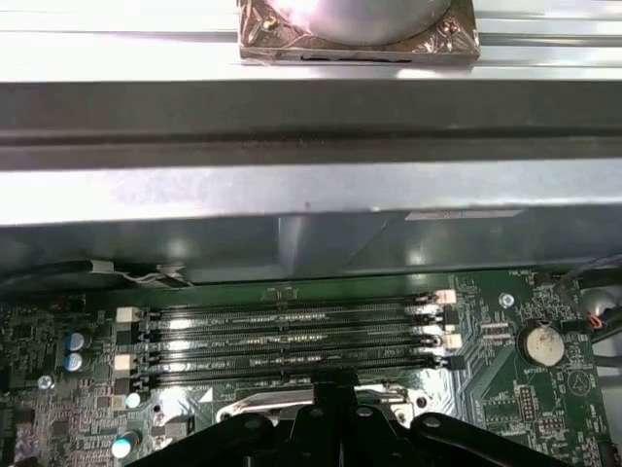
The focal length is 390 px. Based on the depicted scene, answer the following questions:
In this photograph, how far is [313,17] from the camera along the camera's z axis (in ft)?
0.80

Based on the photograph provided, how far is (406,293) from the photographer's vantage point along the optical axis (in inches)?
7.89

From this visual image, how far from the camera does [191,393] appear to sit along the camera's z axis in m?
0.18

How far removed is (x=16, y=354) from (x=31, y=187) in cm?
18.1

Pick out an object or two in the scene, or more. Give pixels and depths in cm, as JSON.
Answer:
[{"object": "case wall", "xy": [311, 186], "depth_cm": 5.1}]

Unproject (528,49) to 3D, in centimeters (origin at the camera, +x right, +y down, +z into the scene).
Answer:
(15.6, -13.5, 27.1)

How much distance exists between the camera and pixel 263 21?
9.74 inches

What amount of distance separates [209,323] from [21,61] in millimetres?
198

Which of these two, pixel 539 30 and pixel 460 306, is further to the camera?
pixel 539 30

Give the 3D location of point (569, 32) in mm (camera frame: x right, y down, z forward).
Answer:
(188, -149, 276)

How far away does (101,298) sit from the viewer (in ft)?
0.62

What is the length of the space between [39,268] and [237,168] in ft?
0.41

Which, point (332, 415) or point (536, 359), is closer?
point (332, 415)

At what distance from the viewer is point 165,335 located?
18.6cm

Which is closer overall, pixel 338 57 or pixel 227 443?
pixel 227 443

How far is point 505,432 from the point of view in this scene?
19.1cm

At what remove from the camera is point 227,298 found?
0.19 metres

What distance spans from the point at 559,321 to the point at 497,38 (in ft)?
0.65
